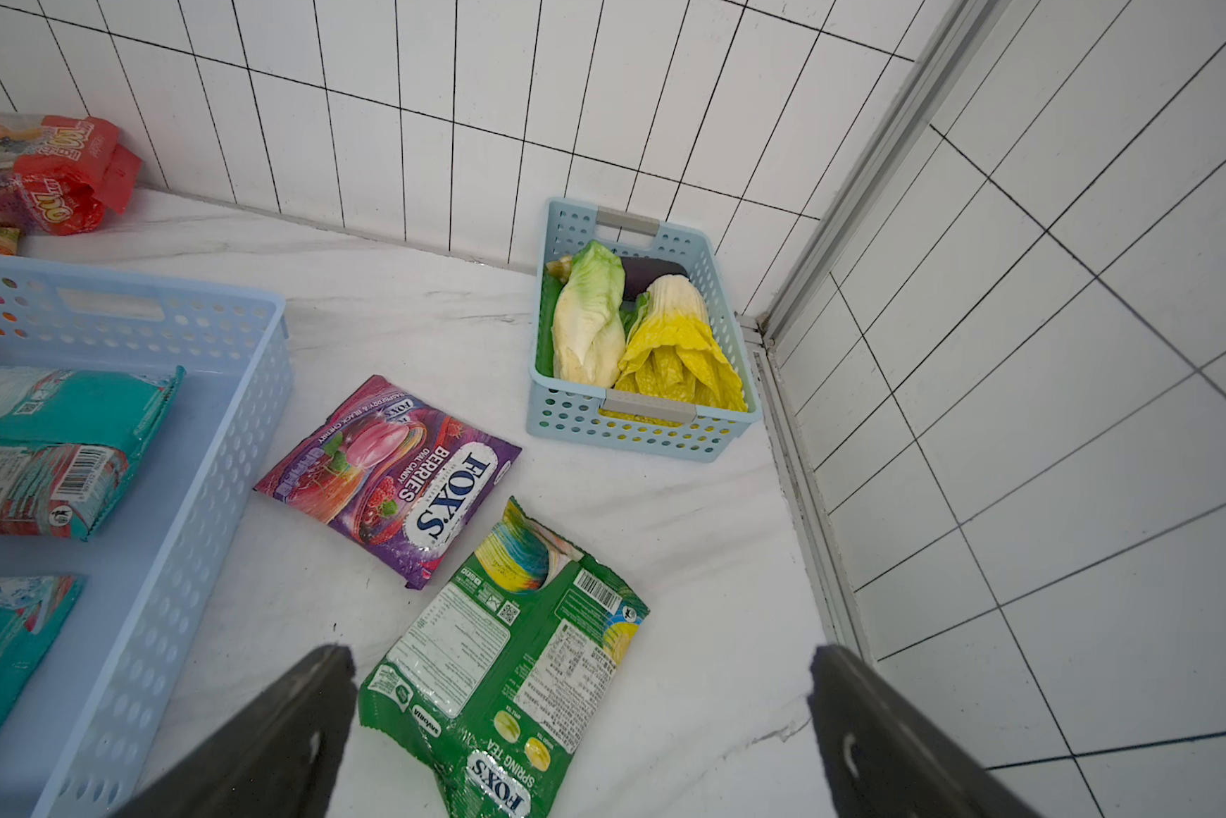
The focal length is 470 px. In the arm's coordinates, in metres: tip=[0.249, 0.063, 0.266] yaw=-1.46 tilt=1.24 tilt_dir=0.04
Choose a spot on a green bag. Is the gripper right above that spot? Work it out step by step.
Green bag: at (502, 673)
Going straight down, the gripper lands at: (487, 812)
Offset right in the image ≈ -0.001 m
Offset up in the image ≈ 0.065 m
Image right, in the arm's axes = (cos(yaw), sin(yaw)) = (cos(-1.46), sin(-1.46)) = (0.111, -0.994)
Image up, in the arm's axes = (-sin(yaw), cos(yaw)) = (0.994, 0.111)
Move = offset right × image right + offset up × image up = -0.001 × (0.111, -0.994) + 0.065 × (0.994, 0.111) = (0.064, 0.008) m
Goal = tip + move = (0.249, 0.063) + (0.064, 0.008) = (0.313, 0.071) m
Distance to move = √(0.064² + 0.008²) = 0.064 m
Lined up (within 0.02 m)? 0.064 ≥ 0.02, so no
